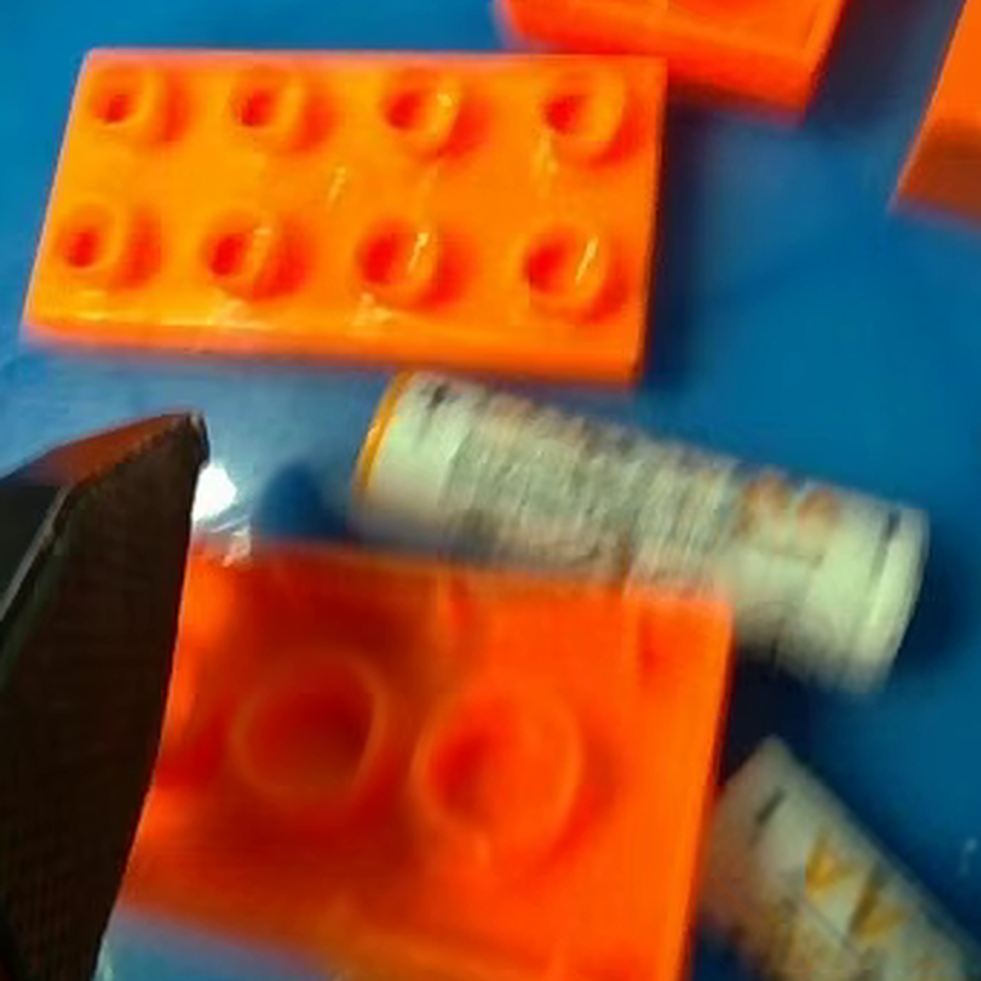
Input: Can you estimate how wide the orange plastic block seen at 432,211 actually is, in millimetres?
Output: Approximately 31 millimetres
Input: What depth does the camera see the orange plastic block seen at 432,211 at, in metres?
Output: Approximately 0.110 metres
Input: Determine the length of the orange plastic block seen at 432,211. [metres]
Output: Approximately 0.063 metres
